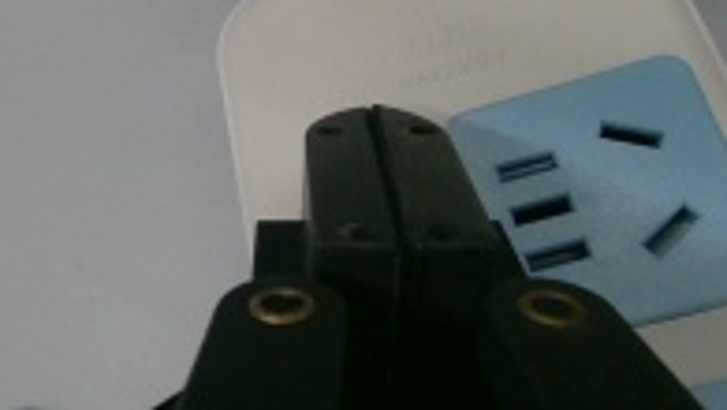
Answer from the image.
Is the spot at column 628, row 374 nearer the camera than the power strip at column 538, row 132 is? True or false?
true
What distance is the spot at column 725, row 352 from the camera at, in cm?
10.2 centimetres
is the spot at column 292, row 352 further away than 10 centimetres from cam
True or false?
false
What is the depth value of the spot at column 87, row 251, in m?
0.148 metres
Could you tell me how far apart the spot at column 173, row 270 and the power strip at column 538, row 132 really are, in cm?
6.9 centimetres
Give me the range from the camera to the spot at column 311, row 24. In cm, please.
12.7 centimetres
